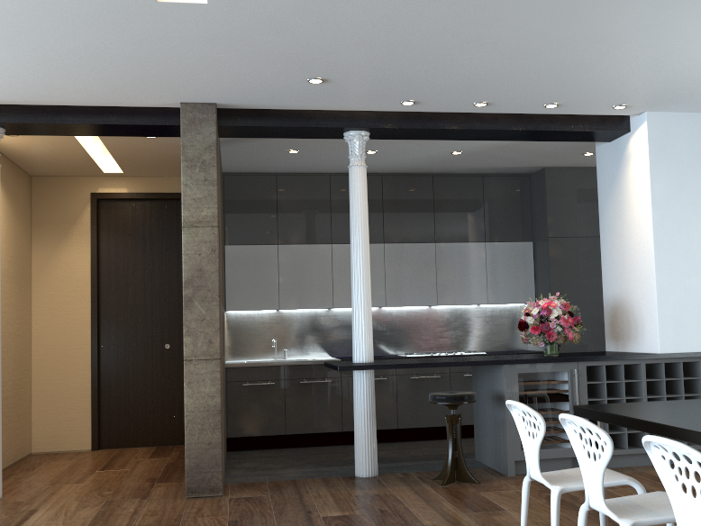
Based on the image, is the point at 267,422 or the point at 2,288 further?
the point at 267,422

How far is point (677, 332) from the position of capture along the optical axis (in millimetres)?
6625

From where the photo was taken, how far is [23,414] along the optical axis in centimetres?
833

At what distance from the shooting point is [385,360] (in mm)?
6961

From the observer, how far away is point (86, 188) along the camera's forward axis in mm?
8900

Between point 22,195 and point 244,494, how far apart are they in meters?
4.34

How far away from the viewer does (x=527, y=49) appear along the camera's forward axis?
17.0 feet

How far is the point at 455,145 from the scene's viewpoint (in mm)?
7864

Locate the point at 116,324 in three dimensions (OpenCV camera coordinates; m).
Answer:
(-2.58, 0.68, 8.91)

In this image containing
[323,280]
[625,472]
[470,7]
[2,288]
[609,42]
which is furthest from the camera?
[323,280]

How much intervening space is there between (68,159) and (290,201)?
92.1 inches

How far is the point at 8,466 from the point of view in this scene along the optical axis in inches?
306

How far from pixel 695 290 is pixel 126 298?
586cm

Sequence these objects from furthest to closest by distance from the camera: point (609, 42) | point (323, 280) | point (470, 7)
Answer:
point (323, 280) > point (609, 42) > point (470, 7)

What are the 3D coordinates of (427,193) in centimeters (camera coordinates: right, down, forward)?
(89, -80, 920)

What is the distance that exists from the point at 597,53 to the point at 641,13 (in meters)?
0.68

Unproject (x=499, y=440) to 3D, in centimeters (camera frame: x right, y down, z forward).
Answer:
(123, 147, 656)

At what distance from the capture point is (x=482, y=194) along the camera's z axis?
9292 mm

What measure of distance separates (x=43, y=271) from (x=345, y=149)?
359 centimetres

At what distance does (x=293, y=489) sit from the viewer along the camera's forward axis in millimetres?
6148

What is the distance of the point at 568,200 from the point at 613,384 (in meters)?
2.85

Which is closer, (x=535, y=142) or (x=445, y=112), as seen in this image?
(x=445, y=112)

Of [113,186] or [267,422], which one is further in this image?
[113,186]
